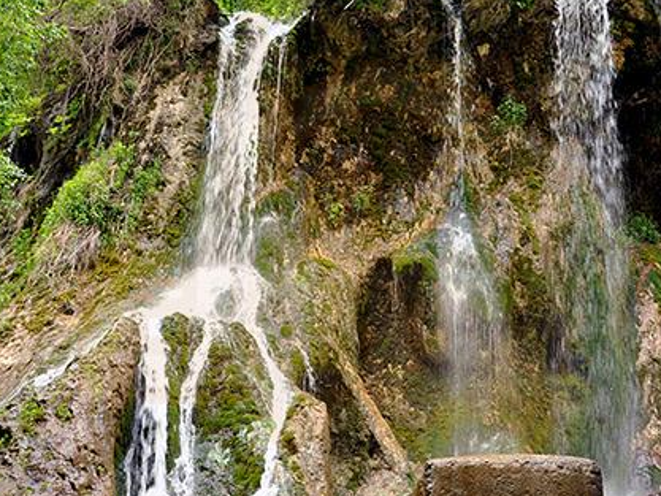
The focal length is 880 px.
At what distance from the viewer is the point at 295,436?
30.9 feet

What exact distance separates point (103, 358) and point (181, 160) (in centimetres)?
520

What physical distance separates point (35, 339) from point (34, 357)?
0.67 metres

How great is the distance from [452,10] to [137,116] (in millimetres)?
6094

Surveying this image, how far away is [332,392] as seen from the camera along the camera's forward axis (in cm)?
1129

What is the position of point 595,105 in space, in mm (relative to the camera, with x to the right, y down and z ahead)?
(4674, -2518, 15464)

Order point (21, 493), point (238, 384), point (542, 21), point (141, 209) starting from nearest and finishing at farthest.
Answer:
point (21, 493) < point (238, 384) < point (141, 209) < point (542, 21)

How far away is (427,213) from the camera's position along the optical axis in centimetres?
1480

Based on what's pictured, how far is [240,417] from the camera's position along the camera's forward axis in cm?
982

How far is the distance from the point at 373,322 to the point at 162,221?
3.57 meters

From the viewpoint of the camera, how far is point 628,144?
15.6m

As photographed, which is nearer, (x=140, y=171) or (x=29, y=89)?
(x=140, y=171)

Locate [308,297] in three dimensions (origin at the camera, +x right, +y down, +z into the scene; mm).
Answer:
(-310, 692, 12422)

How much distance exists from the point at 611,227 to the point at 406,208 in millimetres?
3468

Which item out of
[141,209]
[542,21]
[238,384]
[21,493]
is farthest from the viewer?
[542,21]

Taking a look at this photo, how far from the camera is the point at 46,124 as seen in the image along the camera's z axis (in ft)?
53.9

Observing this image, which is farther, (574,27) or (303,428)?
(574,27)

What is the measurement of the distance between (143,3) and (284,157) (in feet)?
13.1

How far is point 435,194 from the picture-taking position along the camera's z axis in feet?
49.3

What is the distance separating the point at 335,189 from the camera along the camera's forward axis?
1494 centimetres

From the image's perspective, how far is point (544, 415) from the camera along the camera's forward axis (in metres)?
12.8

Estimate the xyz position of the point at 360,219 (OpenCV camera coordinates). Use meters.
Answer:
(0.50, -0.47, 14.65)
